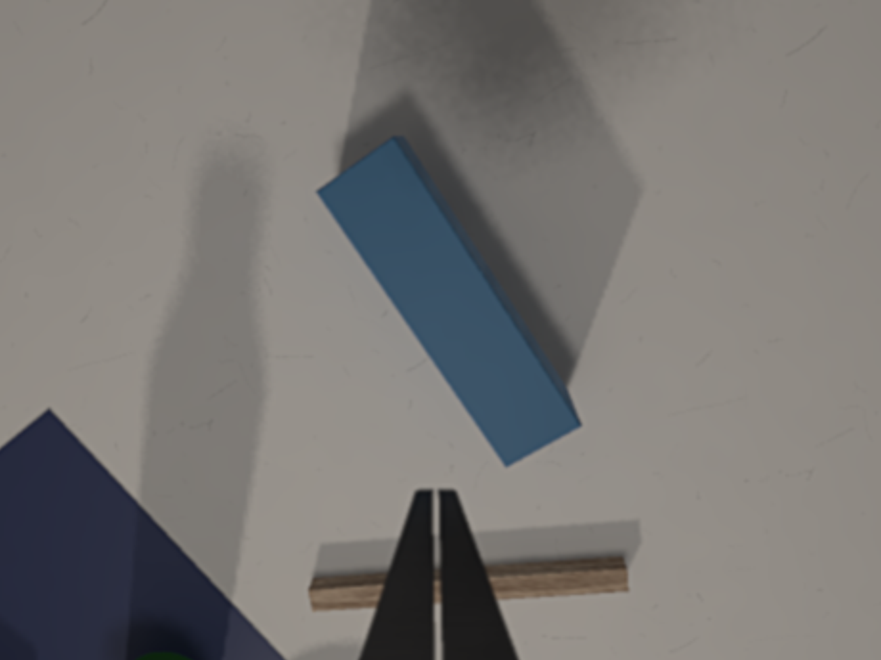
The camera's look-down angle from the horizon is 74°.
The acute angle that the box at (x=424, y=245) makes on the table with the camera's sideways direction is 57°.
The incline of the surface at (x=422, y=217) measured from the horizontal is 0°.
